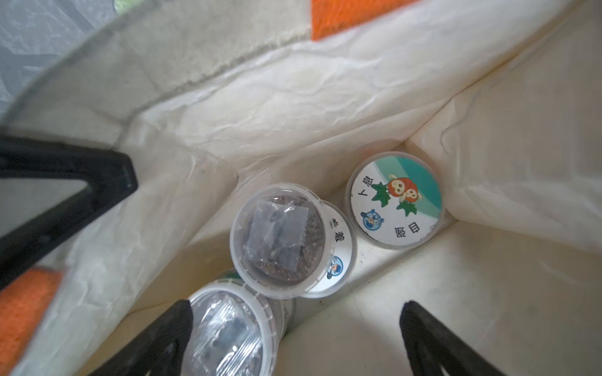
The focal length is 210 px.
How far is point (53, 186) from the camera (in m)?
0.072
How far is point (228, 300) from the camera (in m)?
0.136
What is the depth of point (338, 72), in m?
0.083
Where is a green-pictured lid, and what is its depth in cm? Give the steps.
Position in the image: (395, 204)
Endpoints: (346, 212), (439, 190)
Size in the image = √((439 − 346)² + (212 − 190)²) = 96 px
Physical size ≈ 8.2 cm
Depth = focal length × physical size / size in the image = 210 × 8.2 / 96 = 17.9 cm
